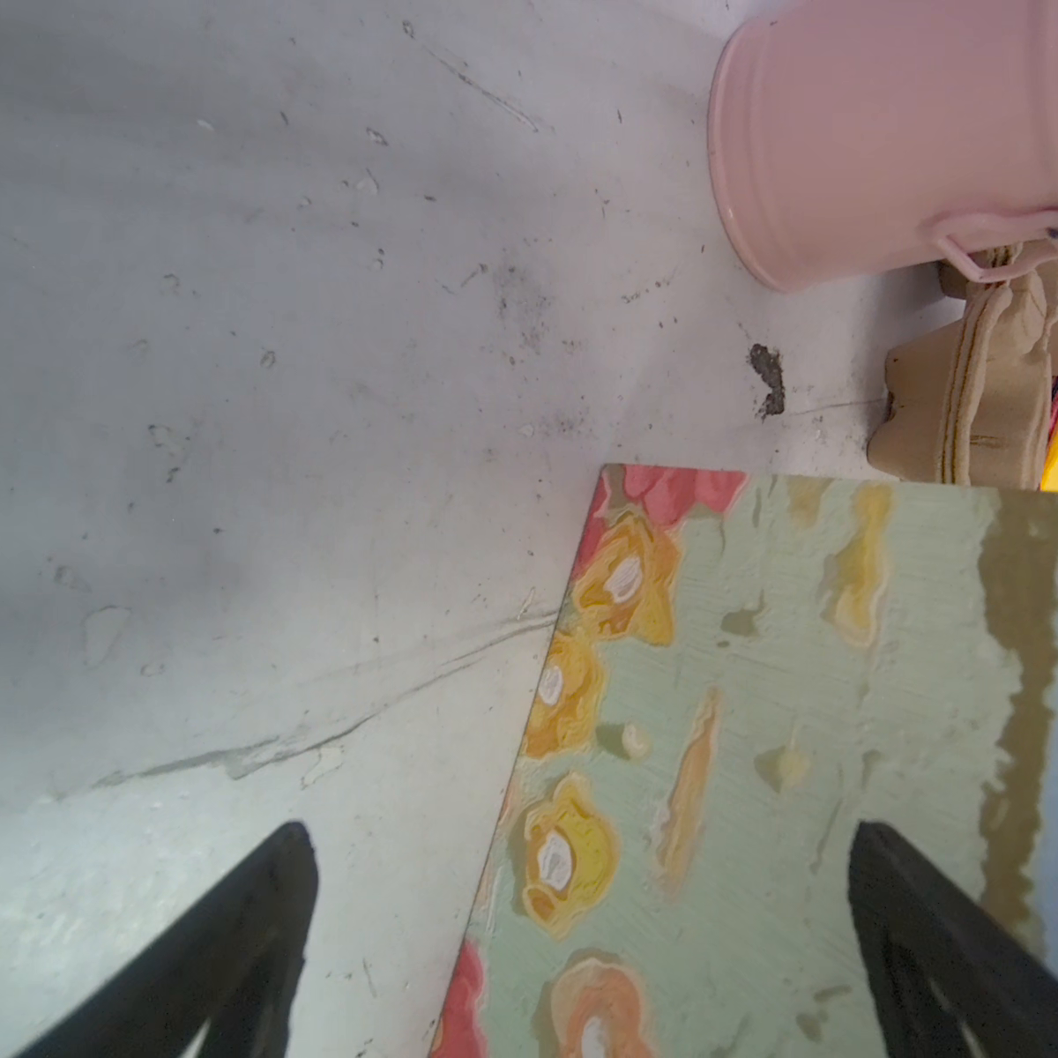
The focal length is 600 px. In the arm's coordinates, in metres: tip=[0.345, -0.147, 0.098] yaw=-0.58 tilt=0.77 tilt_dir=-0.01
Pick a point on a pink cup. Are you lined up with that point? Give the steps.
Pink cup: at (920, 130)
Spot straight below the gripper: (388, 708)
Gap right in the picture ≈ 0.123 m
Gap up in the picture ≈ 0.145 m
Picture right, in the arm's axes = (cos(yaw), sin(yaw)) = (cos(-0.58), sin(-0.58)) = (0.836, -0.548)
Picture up, in the arm's axes = (-sin(yaw), cos(yaw)) = (0.548, 0.836)
Move = gap right × picture right + gap up × picture up = 0.123 × (0.836, -0.548) + 0.145 × (0.548, 0.836) = (0.182, 0.054) m
Target = tip + move = (0.345, -0.147) + (0.182, 0.054) = (0.527, -0.093) m
Distance to move = √(0.182² + 0.054²) = 0.190 m
Lined up (within 0.02 m)? 0.190 ≥ 0.02, so no
